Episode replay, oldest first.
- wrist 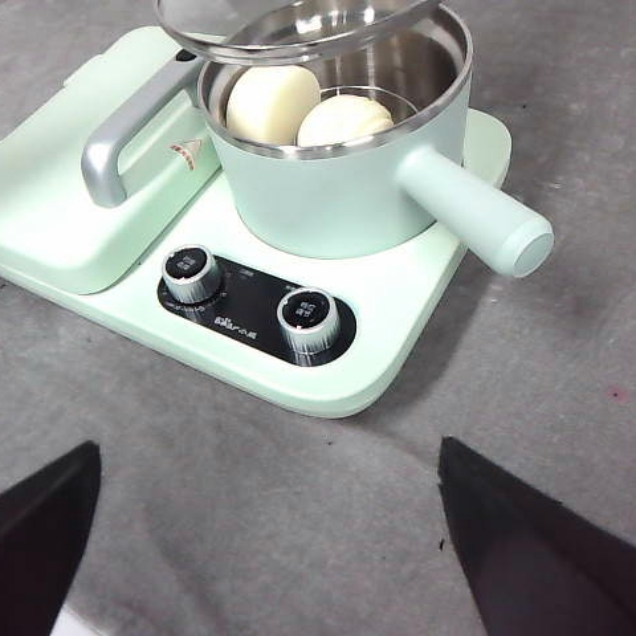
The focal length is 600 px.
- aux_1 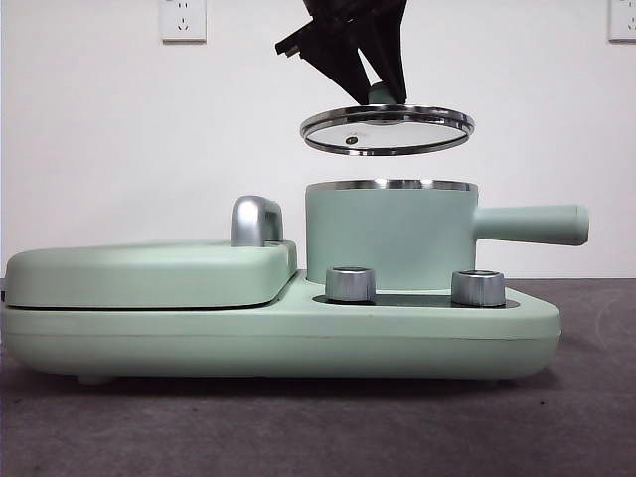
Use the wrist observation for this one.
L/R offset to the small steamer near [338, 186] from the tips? Roughly 0.037 meters right.
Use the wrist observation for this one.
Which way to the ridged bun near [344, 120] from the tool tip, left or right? For the ridged bun near [344, 120], it's right.
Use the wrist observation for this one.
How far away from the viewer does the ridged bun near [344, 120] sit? It's 0.346 meters away.
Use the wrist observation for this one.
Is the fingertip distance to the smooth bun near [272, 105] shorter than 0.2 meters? no
